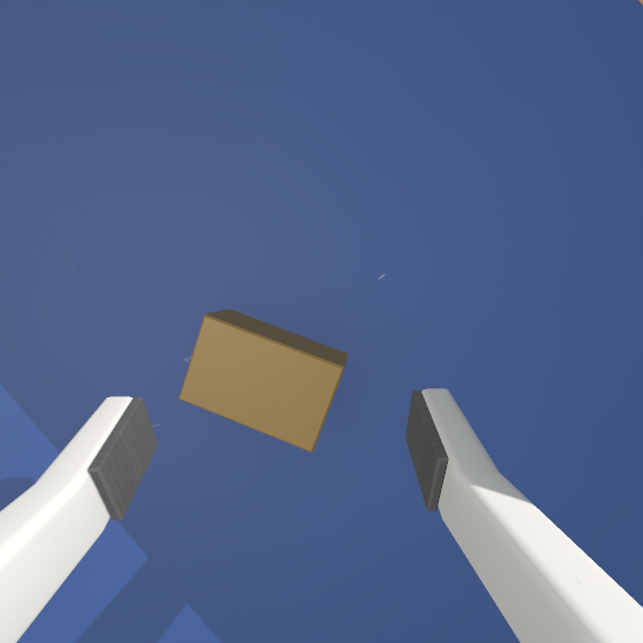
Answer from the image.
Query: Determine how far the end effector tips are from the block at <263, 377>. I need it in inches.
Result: 0.6in
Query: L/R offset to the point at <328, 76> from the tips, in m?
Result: right 0.015m
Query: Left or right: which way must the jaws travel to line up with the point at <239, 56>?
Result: left
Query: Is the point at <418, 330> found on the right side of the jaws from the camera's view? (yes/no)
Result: yes
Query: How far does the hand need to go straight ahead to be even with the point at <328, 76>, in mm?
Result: 67mm
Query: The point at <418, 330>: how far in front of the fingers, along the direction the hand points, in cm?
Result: 3.1cm
